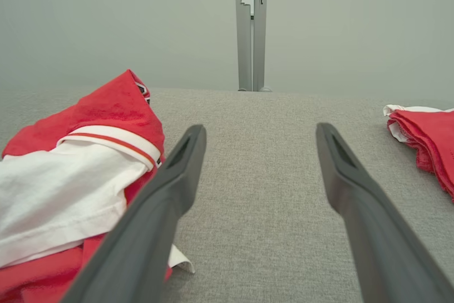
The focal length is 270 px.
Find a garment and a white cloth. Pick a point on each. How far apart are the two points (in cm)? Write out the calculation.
Garment: at (103, 134), depth ≈ 22.5 cm
White cloth: at (42, 201), depth ≈ 19.6 cm
Offset in the image plane ≈ 5.6 cm
Depth offset = 22.5 - 19.6 = 2.9 cm
Distance = √(offset in the image plane² + depth offset²) = √(5.6² + 2.9²) = 6.3 cm
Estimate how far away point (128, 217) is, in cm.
6.9
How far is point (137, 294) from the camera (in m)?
0.055
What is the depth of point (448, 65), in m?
0.692
